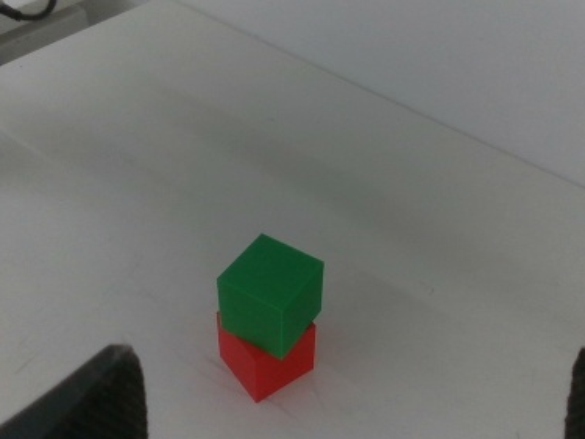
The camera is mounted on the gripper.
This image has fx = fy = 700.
Q1. How far forward until the jaws are level with the green cube at (270,291)?
A1. approx. 29.6 centimeters

Q2. State whether the green cube at (270,291) appears left or right of the gripper.
A2. left

